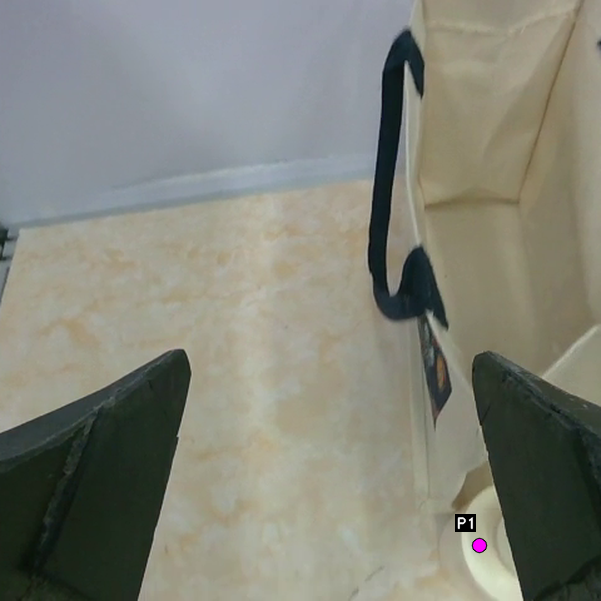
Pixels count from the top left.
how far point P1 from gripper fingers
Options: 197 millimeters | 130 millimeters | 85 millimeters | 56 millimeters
197 millimeters
